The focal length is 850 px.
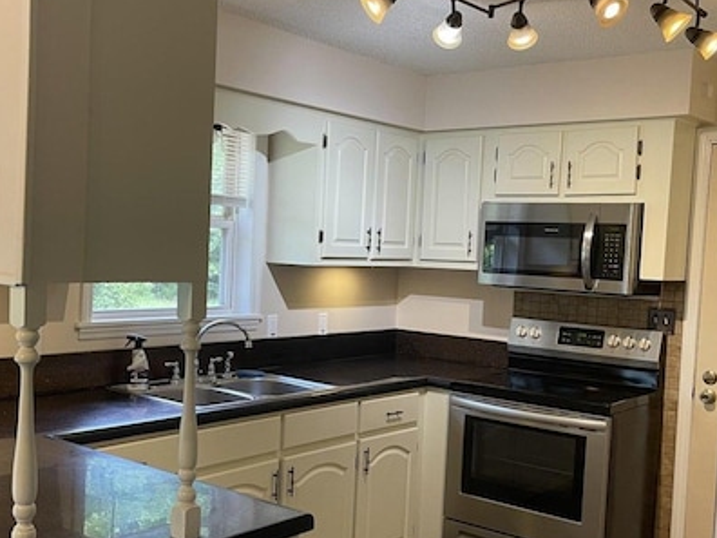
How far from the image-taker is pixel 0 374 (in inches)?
112

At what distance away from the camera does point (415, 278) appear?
4.85 metres

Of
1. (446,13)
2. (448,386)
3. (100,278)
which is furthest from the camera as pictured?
(448,386)

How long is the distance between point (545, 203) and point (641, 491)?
4.52 feet

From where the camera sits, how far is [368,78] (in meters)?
4.13

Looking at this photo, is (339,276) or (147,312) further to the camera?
(339,276)

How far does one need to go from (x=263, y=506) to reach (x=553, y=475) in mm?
2099

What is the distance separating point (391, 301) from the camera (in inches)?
191

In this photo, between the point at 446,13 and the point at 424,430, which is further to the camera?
the point at 424,430

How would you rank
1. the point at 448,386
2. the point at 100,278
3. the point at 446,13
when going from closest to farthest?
the point at 100,278, the point at 446,13, the point at 448,386

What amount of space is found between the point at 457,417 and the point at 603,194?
1211 mm

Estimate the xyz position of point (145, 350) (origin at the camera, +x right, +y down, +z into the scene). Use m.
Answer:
(-0.87, 0.33, 3.40)

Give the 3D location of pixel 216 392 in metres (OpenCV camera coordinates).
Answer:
(-0.59, 0.51, 3.44)

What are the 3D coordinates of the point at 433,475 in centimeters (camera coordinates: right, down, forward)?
(35, 98, 402)

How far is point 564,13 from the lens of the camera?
129 inches

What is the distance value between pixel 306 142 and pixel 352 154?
301mm

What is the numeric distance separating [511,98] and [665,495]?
203 centimetres

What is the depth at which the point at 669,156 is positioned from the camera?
3793 millimetres

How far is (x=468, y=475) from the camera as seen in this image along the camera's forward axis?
3879 mm

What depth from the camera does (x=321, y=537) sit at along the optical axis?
11.4ft

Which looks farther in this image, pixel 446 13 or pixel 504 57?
pixel 504 57

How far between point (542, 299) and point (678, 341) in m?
0.66

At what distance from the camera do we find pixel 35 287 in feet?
4.42
